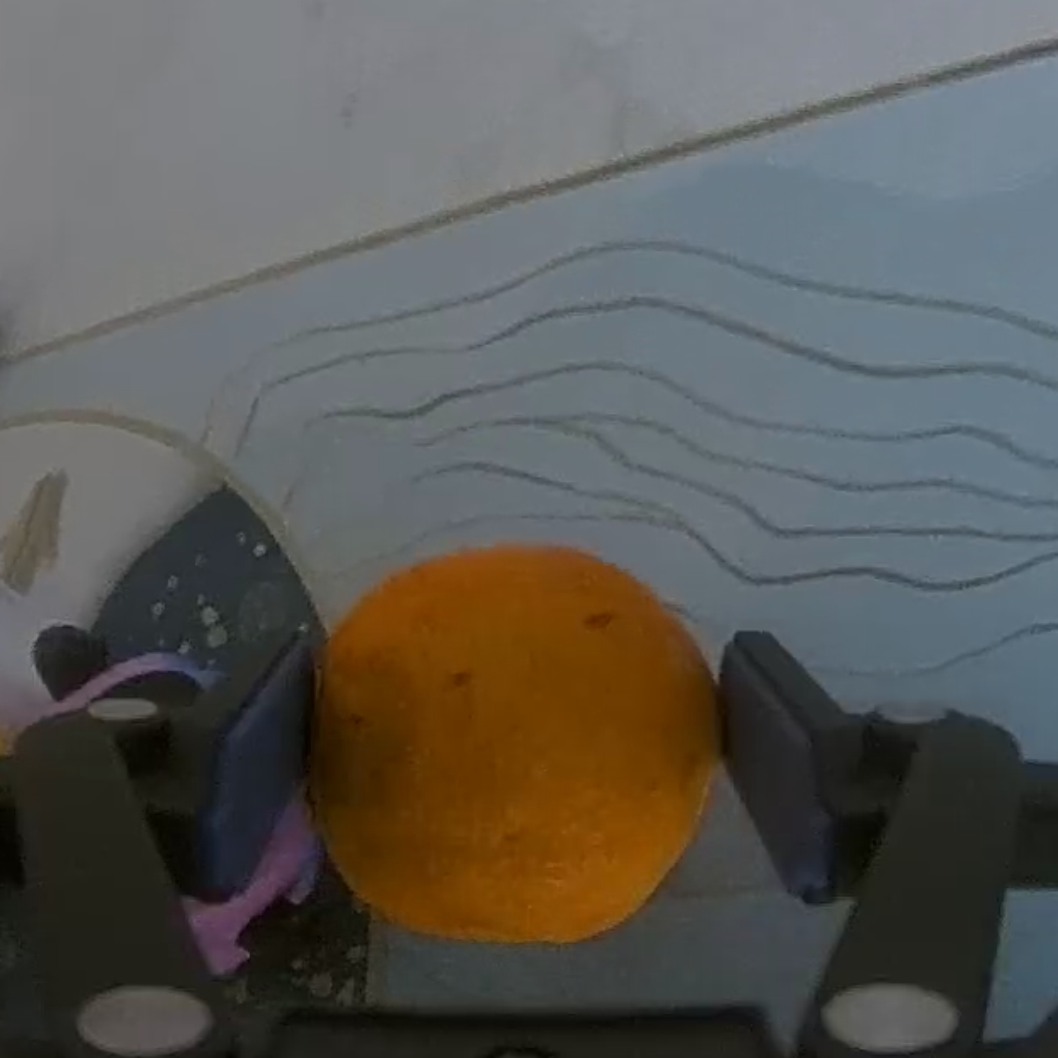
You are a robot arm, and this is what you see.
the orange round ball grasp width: 41 millimeters
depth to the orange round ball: 117 millimeters
